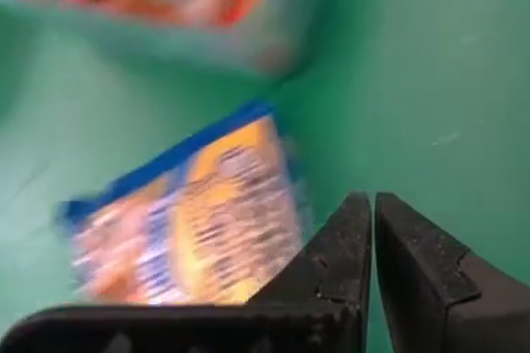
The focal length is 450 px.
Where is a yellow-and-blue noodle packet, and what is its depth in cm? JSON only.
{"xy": [188, 235], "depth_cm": 20.8}
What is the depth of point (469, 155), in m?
0.209
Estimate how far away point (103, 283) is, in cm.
21.2
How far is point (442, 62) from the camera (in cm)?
22.8
